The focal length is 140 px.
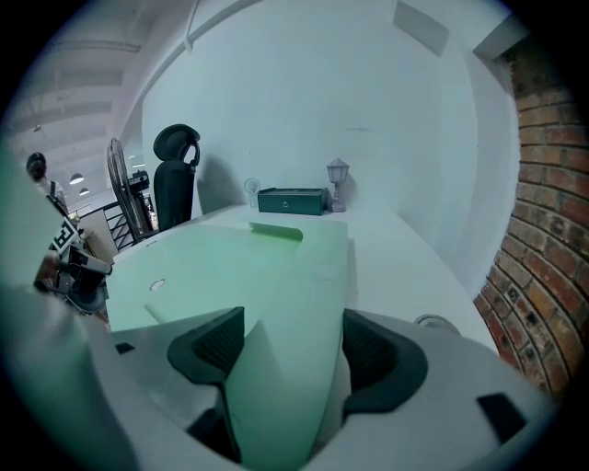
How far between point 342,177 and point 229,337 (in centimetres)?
50.3

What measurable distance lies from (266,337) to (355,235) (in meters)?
0.278

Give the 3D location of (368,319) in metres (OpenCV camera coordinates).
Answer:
(0.043, 0.047, 0.068)

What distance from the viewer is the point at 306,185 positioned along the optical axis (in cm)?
55.0

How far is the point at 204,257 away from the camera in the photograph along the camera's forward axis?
0.180 meters

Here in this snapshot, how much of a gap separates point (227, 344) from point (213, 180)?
870mm

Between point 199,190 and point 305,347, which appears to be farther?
point 199,190

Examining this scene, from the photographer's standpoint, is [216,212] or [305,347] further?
[216,212]

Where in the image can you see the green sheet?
(275, 303)

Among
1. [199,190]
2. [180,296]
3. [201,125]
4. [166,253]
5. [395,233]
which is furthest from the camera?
[199,190]

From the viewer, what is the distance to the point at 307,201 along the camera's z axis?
1.432 ft

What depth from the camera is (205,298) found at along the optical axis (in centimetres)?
12.6

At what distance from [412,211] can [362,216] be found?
230 millimetres

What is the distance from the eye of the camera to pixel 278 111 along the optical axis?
452 mm

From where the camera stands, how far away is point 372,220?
39.9 cm

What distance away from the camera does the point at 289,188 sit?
22.84 inches

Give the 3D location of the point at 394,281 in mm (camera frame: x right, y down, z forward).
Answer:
(138, 60, 163)

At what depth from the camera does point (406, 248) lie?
0.784ft
